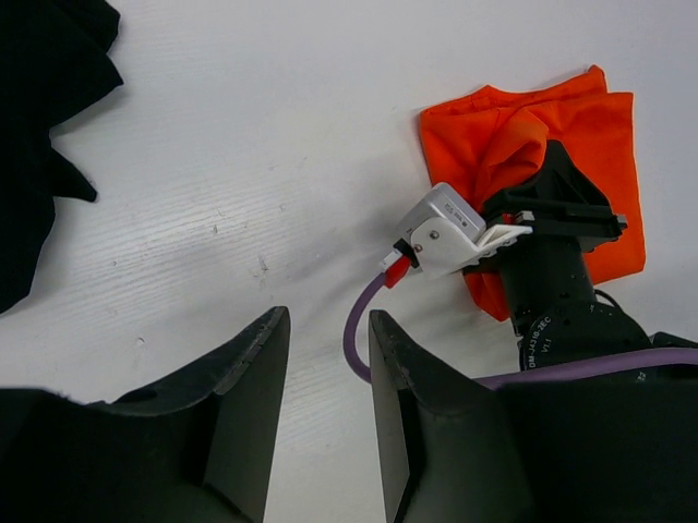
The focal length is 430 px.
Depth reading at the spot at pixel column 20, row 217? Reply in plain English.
About 9.1in.

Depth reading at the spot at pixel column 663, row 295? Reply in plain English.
About 17.4in.

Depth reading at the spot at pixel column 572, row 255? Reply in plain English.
About 10.5in.

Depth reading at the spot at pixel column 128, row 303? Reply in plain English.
About 11.2in.

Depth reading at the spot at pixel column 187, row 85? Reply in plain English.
About 11.6in.

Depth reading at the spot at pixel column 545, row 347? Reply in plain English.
About 8.2in.

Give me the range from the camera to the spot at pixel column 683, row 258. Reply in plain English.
I'd say 17.7in.

